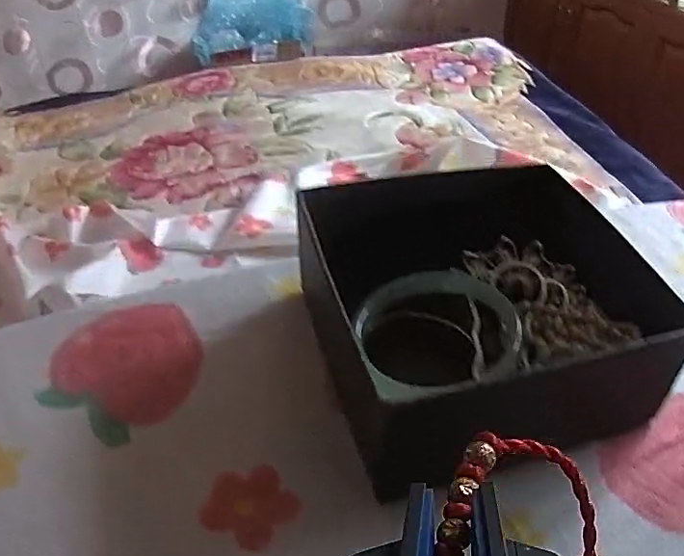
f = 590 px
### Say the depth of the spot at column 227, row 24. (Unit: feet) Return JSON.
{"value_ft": 6.0}

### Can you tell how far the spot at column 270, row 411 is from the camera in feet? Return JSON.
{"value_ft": 0.8}

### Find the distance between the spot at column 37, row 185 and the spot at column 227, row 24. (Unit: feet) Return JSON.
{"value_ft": 3.6}

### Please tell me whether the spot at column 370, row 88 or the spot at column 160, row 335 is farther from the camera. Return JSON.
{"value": "spot at column 370, row 88"}

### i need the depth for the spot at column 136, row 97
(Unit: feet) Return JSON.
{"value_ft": 4.0}

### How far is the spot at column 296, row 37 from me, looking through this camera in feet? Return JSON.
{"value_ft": 6.0}

